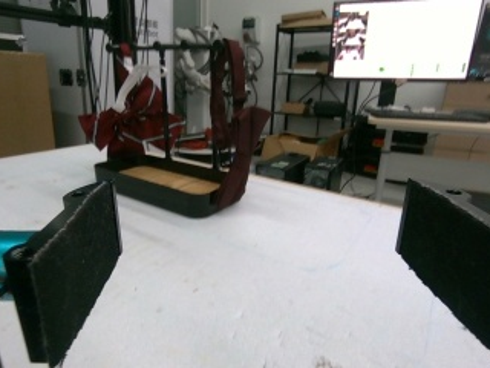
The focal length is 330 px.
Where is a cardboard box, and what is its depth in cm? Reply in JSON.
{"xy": [280, 143], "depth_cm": 273.5}
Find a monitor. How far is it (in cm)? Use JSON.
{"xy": [400, 40], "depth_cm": 150.9}
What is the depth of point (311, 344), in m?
0.201
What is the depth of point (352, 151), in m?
2.727
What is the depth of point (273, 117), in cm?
334.9
